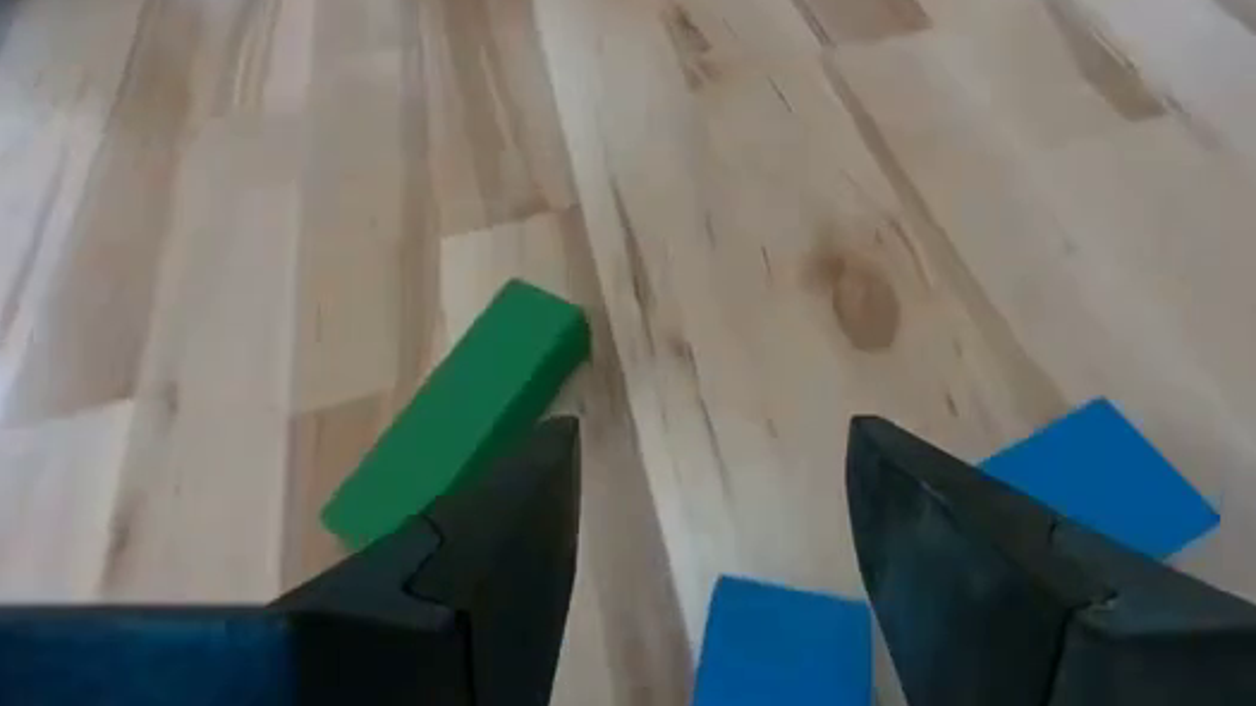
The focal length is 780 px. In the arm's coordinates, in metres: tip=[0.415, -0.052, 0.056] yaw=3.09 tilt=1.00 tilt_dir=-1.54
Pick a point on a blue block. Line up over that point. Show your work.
Blue block: pixel (788, 654)
Going straight down, the gripper lands at: (740, 582)
Offset right in the image ≈ 0.008 m
Offset up in the image ≈ -0.015 m
Image right, in the arm's axes = (cos(yaw), sin(yaw)) = (cos(3.09), sin(3.09)) = (-0.999, 0.052)
Image up, in the arm's axes = (-sin(yaw), cos(yaw)) = (-0.052, -0.999)
Move = offset right × image right + offset up × image up = 0.008 × (-0.999, 0.052) + (-0.015) × (-0.052, -0.999) = (-0.007, 0.015) m
New position = tip + move = (0.415, -0.052) + (-0.007, 0.015) = (0.408, -0.037) m
Distance to move = √((-0.007)² + 0.015²) = 0.017 m
Lined up already (within 0.02 m)? 0.017 < 0.02, so yes
